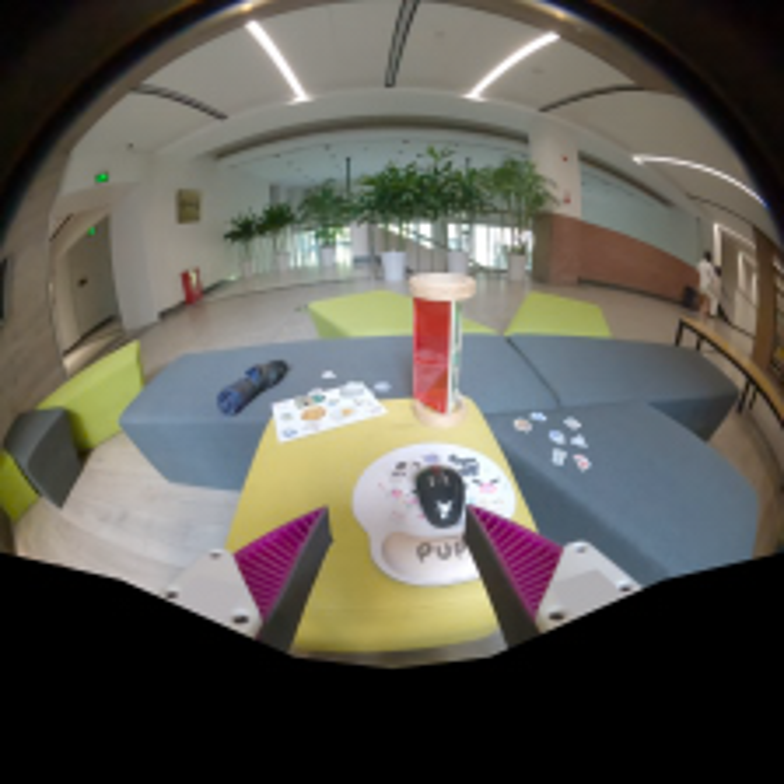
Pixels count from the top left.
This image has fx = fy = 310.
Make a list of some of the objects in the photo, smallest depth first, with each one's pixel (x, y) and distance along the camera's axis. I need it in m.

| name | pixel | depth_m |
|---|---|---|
| wooden table | [351, 607] | 0.279 |
| white mouse pad | [407, 547] | 0.325 |
| black computer mouse | [439, 491] | 0.375 |
| yellow-green bench | [369, 313] | 1.324 |
| yellow-green bench | [537, 313] | 1.335 |
| green potted plant | [519, 190] | 3.374 |
| framed wall picture | [187, 197] | 3.648 |
| red fire extinguisher box | [190, 281] | 4.173 |
| green potted plant | [323, 208] | 5.229 |
| green potted plant | [243, 232] | 5.231 |
| green potted plant | [274, 218] | 5.231 |

